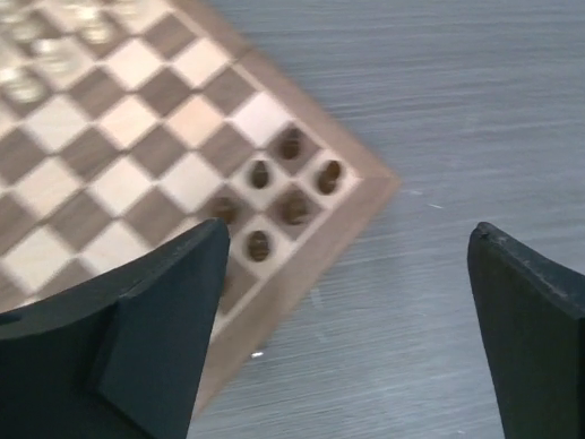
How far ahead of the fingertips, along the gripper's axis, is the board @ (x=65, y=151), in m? 0.122 metres
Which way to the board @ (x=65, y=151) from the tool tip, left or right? left
